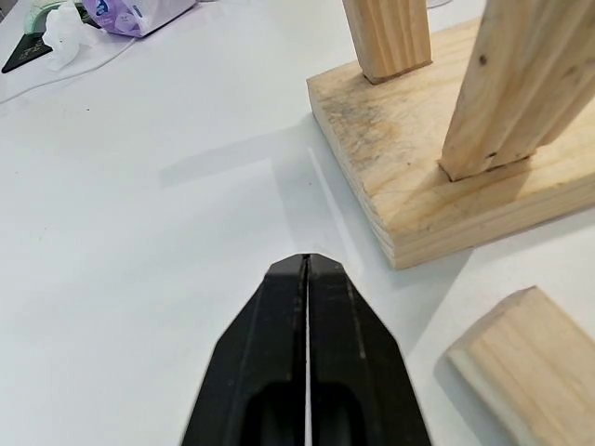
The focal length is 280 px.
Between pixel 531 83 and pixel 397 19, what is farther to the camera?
pixel 397 19

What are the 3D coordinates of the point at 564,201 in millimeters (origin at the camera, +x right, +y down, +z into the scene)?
(107, -18, 115)

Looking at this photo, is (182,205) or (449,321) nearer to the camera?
(449,321)

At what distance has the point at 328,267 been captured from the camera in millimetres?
88

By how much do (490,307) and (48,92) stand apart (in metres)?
0.49

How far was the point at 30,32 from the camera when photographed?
1.582ft

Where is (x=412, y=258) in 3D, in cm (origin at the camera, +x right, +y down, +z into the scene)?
(4.7, 0.7, 12.3)

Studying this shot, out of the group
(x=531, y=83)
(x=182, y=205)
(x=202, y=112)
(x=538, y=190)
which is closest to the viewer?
(x=531, y=83)

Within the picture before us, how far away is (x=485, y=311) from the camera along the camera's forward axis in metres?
0.11

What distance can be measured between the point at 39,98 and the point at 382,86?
0.41m

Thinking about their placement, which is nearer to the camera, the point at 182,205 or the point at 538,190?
the point at 538,190

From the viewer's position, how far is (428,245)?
0.386 ft

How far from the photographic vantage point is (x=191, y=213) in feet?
0.58

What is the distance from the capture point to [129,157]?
225mm

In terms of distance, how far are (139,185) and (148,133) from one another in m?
0.06

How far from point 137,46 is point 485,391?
0.47 meters

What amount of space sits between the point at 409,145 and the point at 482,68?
0.05 m

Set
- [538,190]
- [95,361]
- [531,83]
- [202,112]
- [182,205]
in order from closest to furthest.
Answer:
[531,83] → [538,190] → [95,361] → [182,205] → [202,112]

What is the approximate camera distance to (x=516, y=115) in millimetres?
89

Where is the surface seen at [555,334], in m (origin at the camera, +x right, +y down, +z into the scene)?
(0.081, 0.029, 0.090)

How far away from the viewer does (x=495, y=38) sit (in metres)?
0.07

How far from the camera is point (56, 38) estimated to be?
1.248ft

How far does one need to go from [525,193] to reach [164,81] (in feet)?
1.04
